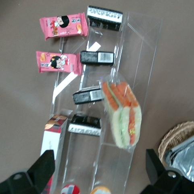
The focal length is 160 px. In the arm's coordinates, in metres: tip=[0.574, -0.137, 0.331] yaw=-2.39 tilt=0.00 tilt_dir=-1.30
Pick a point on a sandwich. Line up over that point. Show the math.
Sandwich: pixel (123, 114)
Where the gripper would land: (108, 100)
Error right in the picture ~ 0.027 m
Error up in the picture ~ 0.016 m, after correcting for the viewing angle (in raw pixels, the point is below the landing spot)
Picture right, in the arm's axes = (cos(yaw), sin(yaw)) = (cos(-2.39), sin(-2.39)) = (-0.731, -0.683)
Picture up, in the arm's axes = (-sin(yaw), cos(yaw)) = (0.683, -0.731)
Move = error right * picture right + error up * picture up = 0.027 * (-0.731, -0.683) + 0.016 * (0.683, -0.731) = (-0.009, -0.030) m
Target = tip + move = (0.574, -0.137) + (-0.009, -0.030) = (0.565, -0.167) m
Length of the move = sqrt((-0.009)**2 + (-0.030)**2) = 0.031 m
Lined up to begin with (within 0.02 m)? 0.031 >= 0.02, so no
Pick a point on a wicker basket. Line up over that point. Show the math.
Wicker basket: pixel (174, 139)
Where the gripper would land: (108, 100)
Error right in the picture ~ 0.202 m
Error up in the picture ~ -0.123 m
Picture right, in the arm's axes = (cos(yaw), sin(yaw)) = (cos(-2.39), sin(-2.39)) = (-0.731, -0.683)
Picture up, in the arm's axes = (-sin(yaw), cos(yaw)) = (0.683, -0.731)
Move = error right * picture right + error up * picture up = 0.202 * (-0.731, -0.683) + (-0.123) * (0.683, -0.731) = (-0.232, -0.048) m
Target = tip + move = (0.574, -0.137) + (-0.232, -0.048) = (0.342, -0.185) m
Length of the move = sqrt((-0.232)**2 + (-0.048)**2) = 0.237 m
Lined up to begin with (within 0.02 m)? 0.237 >= 0.02, so no
